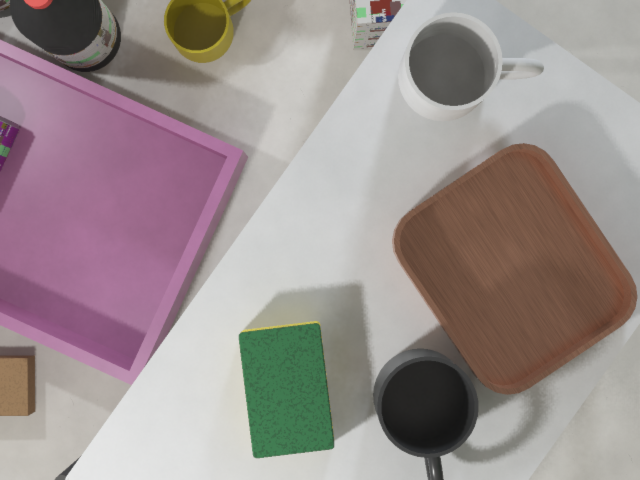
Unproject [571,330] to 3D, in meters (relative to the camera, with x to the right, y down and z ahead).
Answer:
(0.201, 0.072, 1.154)

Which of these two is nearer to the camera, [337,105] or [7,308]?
[337,105]

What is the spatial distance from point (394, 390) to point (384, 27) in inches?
23.36

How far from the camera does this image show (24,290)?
1783 mm

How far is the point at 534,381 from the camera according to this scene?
1125 millimetres

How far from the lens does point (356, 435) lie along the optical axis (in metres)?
1.156

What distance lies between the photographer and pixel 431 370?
1.152 metres

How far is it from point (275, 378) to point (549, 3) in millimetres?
843

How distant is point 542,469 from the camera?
1.784m

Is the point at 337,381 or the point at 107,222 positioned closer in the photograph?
the point at 337,381

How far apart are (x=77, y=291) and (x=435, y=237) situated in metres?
0.744

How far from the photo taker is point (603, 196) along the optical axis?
1.157m

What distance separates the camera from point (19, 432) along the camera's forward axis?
70.28 inches

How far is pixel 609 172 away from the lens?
1.157 metres

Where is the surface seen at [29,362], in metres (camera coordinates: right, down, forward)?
(-0.353, 0.149, 1.752)

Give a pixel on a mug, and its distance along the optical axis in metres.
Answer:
(455, 66), 1.154 metres

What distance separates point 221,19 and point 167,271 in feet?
1.045
